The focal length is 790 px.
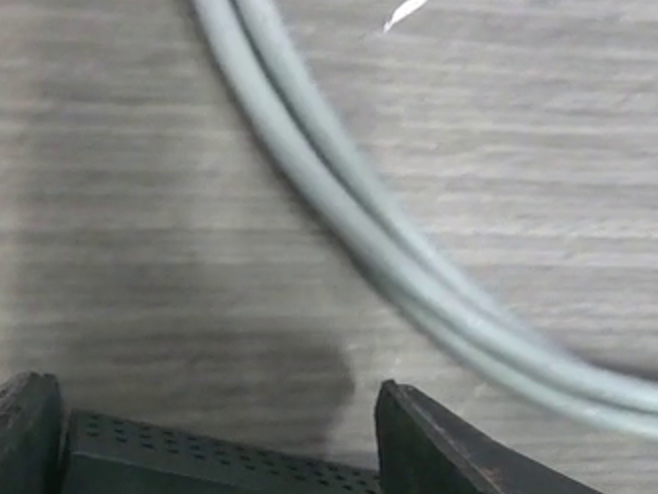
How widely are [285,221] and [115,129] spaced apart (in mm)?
37

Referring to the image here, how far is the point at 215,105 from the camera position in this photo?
15.0cm

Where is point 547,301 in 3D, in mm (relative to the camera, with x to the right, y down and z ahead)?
(46, 12, 174)

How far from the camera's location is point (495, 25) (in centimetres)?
16.5

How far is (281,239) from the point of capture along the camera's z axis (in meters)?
0.16

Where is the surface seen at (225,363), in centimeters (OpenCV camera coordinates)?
(-2.1, 2.3, 15.5)

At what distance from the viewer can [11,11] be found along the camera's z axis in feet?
0.45

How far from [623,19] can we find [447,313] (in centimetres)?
7.1

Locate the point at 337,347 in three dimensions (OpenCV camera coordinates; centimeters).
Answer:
(0.1, 2.1, 16.2)

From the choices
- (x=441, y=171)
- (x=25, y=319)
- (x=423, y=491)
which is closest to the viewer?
(x=423, y=491)

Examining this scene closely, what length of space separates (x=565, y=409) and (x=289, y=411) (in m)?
0.06

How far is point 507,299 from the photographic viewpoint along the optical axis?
17.2 centimetres

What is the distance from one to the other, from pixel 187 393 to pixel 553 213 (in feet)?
0.28

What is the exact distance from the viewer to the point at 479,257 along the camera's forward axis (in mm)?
169

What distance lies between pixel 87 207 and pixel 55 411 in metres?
0.04

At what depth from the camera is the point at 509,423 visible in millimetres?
175

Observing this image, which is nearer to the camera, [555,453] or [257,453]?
[257,453]

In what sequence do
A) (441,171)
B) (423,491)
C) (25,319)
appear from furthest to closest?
1. (441,171)
2. (25,319)
3. (423,491)

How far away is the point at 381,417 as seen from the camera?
152 mm

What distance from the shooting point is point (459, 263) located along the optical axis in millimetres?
168

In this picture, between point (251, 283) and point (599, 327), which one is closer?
point (251, 283)

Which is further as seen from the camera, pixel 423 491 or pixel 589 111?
pixel 589 111

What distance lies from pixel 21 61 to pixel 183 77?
3.0 cm
